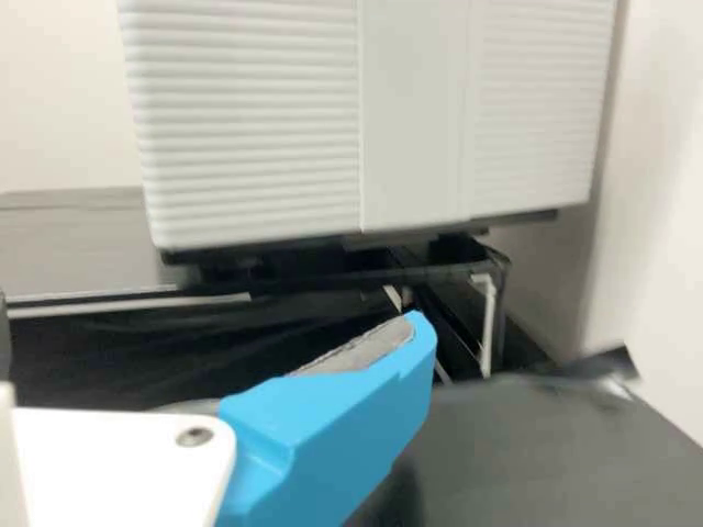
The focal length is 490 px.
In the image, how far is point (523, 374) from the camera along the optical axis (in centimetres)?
21.8

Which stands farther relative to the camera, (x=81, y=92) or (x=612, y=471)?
(x=81, y=92)

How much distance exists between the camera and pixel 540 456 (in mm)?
168

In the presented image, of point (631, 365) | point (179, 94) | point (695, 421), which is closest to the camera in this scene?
point (631, 365)

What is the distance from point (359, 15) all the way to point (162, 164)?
143 mm

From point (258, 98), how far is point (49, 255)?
30.0cm

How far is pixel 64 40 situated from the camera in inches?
32.71

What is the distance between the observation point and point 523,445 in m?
0.174

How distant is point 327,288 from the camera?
378 mm

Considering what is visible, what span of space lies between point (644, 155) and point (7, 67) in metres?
0.948

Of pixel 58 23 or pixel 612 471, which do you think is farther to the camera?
pixel 58 23

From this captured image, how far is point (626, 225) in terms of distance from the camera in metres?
0.381

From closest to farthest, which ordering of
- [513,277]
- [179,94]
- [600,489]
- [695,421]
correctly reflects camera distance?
[600,489], [179,94], [695,421], [513,277]

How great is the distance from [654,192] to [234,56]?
0.976 feet

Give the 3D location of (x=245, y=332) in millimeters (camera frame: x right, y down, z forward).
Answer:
(-143, 95, 674)

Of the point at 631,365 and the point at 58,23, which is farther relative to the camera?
the point at 58,23

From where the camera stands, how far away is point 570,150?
1.185 feet

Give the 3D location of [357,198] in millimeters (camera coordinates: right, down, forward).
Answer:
(4, -42, 324)

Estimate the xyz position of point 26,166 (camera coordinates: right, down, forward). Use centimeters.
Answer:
(-57.3, -17.0, 88.0)

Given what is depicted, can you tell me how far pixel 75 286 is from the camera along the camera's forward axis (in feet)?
1.237

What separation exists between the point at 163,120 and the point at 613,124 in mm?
322

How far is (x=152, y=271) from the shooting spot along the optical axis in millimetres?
402
